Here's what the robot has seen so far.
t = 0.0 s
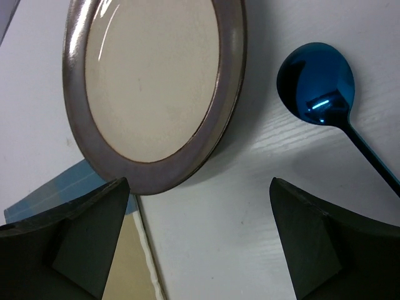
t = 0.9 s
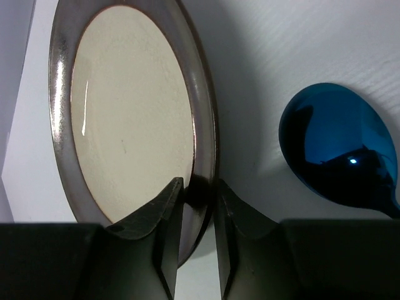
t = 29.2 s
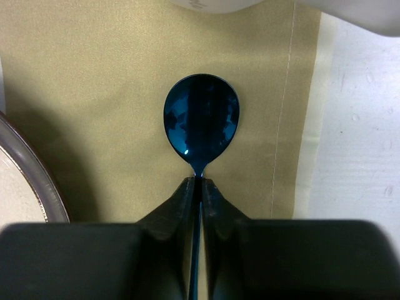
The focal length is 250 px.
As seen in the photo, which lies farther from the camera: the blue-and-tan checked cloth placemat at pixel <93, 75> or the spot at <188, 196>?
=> the blue-and-tan checked cloth placemat at pixel <93, 75>
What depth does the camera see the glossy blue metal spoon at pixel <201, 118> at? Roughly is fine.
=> about 131 millimetres
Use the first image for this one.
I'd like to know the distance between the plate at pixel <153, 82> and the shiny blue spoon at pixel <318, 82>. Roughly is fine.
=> about 147 millimetres
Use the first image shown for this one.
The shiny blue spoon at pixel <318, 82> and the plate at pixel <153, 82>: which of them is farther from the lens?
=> the plate
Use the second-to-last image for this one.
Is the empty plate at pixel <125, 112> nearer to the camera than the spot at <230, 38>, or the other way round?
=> the spot at <230, 38>
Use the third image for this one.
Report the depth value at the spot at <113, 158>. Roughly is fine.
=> about 152 millimetres
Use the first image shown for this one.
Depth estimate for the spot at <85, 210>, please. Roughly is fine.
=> about 95 millimetres
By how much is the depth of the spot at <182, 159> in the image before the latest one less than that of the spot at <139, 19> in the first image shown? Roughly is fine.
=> 80 millimetres
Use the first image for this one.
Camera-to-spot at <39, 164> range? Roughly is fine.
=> about 410 millimetres
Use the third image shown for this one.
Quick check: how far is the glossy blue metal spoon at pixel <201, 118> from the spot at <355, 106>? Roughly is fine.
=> about 85 millimetres
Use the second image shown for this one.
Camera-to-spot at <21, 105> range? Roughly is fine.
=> about 462 millimetres
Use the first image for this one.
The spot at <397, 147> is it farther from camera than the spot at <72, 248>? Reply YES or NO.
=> YES
